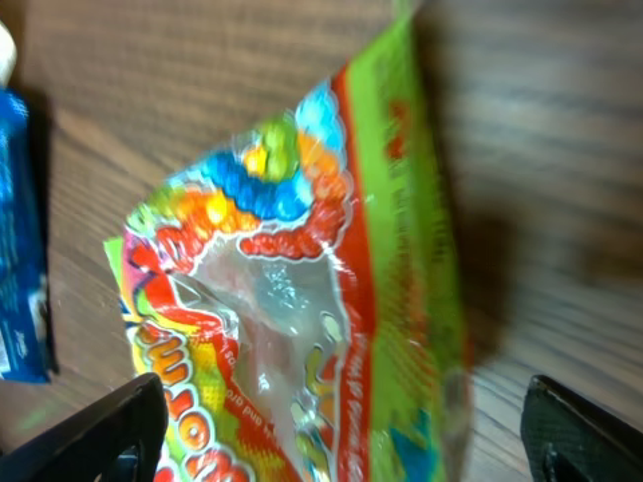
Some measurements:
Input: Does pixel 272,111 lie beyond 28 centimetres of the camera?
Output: no
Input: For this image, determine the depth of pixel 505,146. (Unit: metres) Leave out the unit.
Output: 0.107
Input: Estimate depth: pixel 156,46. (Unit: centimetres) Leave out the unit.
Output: 15.2
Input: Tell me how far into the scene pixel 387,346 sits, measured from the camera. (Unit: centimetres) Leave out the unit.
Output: 10.4
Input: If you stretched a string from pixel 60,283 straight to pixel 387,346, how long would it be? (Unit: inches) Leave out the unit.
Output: 8.5
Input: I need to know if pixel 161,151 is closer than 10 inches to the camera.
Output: yes
